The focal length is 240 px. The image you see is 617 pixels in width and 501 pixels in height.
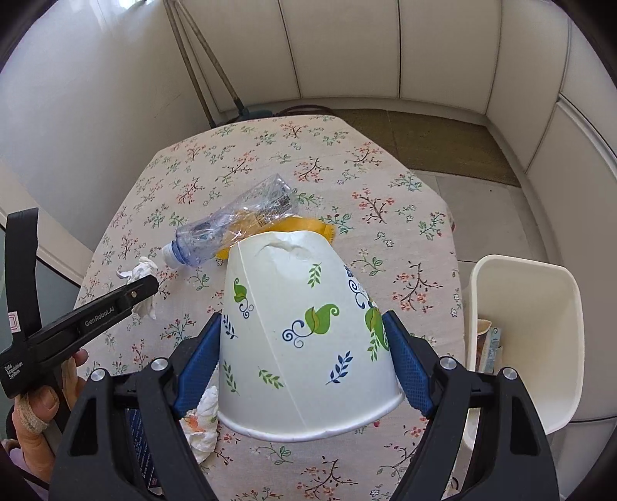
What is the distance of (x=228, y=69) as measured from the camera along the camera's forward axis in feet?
2.343

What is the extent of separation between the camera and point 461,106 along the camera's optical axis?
673 millimetres

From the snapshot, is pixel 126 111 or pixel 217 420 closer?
pixel 217 420

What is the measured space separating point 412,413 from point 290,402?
0.166 metres

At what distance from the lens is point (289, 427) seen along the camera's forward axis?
0.222 ft

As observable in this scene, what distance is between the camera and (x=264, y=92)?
818 millimetres

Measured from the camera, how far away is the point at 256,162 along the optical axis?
35.3 centimetres

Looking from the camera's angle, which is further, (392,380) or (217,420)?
(217,420)

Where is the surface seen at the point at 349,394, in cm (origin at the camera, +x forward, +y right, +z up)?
(7.4, 1.7, -5.1)

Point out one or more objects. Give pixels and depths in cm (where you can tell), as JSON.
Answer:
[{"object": "white bin", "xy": [520, 262]}, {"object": "dented paper cup", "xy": [292, 278], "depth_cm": 9.4}]

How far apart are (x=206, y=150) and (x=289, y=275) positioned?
40.7 cm

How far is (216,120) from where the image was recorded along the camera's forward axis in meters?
0.926

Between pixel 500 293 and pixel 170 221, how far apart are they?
0.516 metres

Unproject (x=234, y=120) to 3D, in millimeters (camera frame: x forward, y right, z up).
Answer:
(765, -262, 507)

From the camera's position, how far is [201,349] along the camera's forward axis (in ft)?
0.266

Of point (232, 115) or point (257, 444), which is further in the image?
point (232, 115)

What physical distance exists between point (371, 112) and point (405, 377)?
1.034 m

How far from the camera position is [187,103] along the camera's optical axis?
70.0cm
